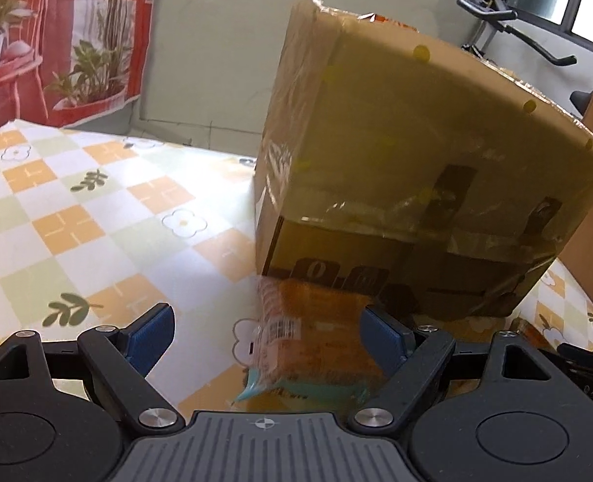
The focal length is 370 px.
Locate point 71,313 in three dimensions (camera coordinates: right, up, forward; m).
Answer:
(-0.161, -0.055, 0.226)

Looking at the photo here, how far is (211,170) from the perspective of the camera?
420 mm

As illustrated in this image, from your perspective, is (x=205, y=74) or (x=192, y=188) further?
(x=205, y=74)

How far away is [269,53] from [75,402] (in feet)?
5.254

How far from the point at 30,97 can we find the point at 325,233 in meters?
0.974

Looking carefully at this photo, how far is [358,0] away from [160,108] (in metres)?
1.004

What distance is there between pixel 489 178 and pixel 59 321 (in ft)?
1.055

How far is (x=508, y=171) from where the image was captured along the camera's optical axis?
0.749 feet

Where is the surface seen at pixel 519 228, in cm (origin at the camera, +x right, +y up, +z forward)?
(18.6, 0.8, 26.5)

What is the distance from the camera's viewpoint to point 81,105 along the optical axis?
3.165ft

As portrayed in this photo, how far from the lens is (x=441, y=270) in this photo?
0.279 metres

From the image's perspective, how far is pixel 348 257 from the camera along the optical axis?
10.59 inches

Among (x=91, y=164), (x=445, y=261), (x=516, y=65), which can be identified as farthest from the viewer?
(x=516, y=65)

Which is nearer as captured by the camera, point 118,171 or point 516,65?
point 118,171

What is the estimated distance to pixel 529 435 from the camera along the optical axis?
0.166 ft

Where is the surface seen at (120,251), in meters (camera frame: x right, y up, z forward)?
(-0.149, -0.010, 0.286)

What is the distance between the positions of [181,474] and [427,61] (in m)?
0.208

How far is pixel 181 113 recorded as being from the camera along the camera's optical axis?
1.517 meters

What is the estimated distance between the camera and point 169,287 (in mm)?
275

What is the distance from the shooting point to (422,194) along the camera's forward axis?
9.28 inches

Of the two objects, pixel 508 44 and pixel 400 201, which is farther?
pixel 508 44

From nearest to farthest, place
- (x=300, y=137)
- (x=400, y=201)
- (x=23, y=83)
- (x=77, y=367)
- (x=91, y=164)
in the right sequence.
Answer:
1. (x=77, y=367)
2. (x=300, y=137)
3. (x=400, y=201)
4. (x=91, y=164)
5. (x=23, y=83)

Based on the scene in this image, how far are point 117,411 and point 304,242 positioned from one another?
0.202 metres
